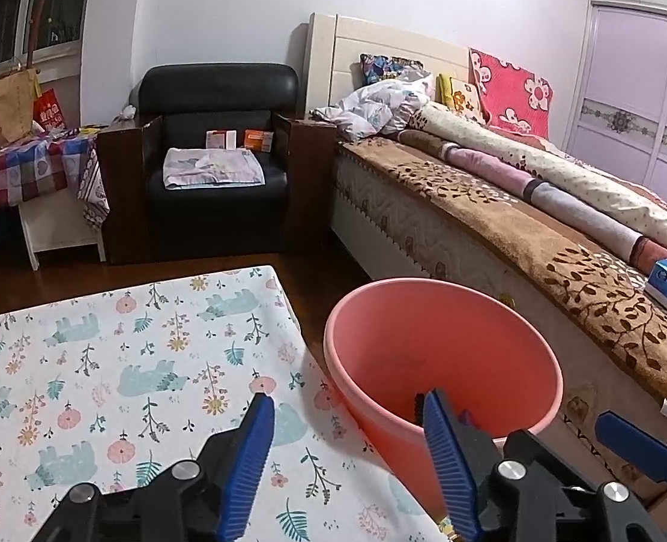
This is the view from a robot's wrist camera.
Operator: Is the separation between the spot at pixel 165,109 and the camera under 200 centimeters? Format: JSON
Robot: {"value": true}
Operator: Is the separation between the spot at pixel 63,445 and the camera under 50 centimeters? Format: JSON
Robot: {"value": true}
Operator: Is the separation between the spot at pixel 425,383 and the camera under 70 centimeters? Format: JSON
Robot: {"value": true}
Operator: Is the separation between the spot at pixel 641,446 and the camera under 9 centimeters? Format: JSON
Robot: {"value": false}
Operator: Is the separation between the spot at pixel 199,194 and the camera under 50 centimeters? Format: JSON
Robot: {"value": false}
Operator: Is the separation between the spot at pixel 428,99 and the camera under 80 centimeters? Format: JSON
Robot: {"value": false}
